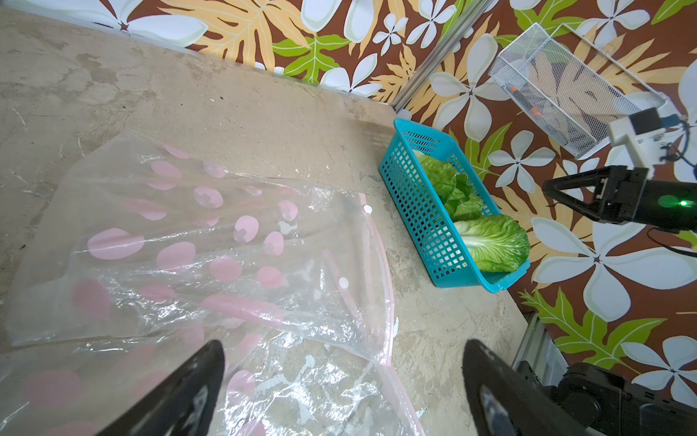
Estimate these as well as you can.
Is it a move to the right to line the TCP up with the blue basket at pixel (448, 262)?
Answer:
yes
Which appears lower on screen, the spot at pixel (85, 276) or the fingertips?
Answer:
the fingertips
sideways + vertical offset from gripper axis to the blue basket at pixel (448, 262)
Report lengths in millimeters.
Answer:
right 181 millimeters and down 178 millimeters
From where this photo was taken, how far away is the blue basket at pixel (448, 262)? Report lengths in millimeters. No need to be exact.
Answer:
434 millimeters
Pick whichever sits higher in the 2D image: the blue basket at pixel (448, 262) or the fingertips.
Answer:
the blue basket at pixel (448, 262)
